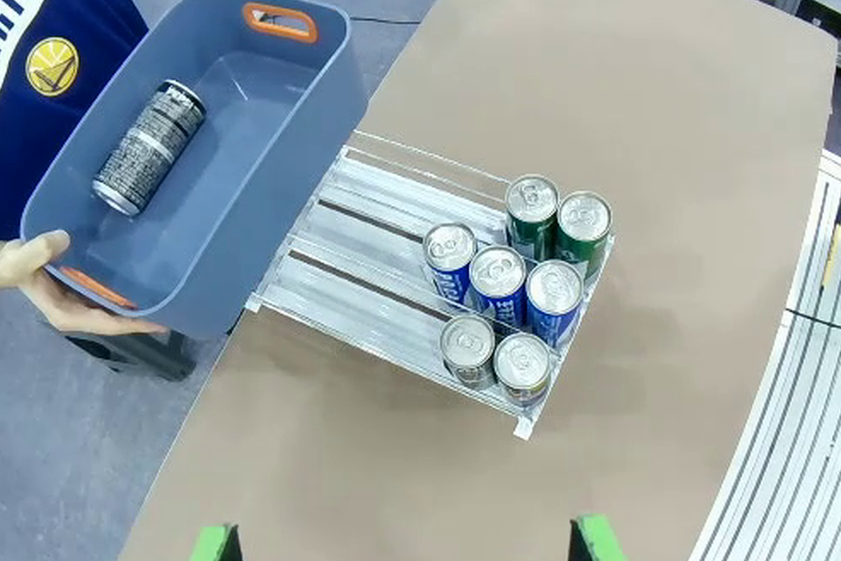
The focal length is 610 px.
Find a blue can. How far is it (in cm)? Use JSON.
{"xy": [497, 275], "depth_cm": 55.1}
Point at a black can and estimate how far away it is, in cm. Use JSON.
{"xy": [133, 173], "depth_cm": 52.0}
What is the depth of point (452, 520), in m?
0.64
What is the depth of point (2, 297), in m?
1.94
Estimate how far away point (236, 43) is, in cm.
57.6
